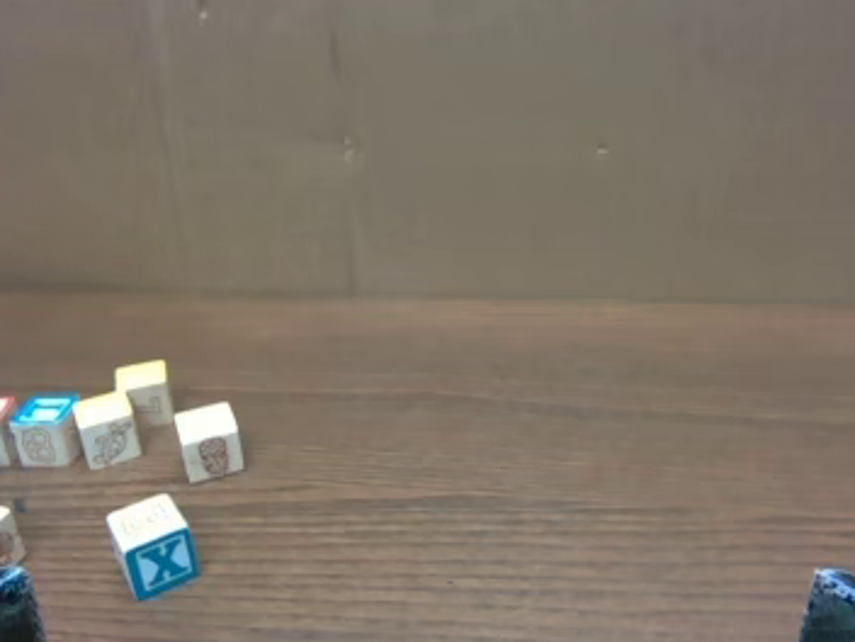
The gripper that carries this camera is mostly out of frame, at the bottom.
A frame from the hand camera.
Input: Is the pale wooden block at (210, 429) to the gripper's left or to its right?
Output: left
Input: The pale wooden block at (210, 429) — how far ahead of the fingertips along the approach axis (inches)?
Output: 11.6
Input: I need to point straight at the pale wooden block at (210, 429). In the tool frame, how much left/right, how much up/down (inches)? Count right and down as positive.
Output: [-4.5, 6.3]
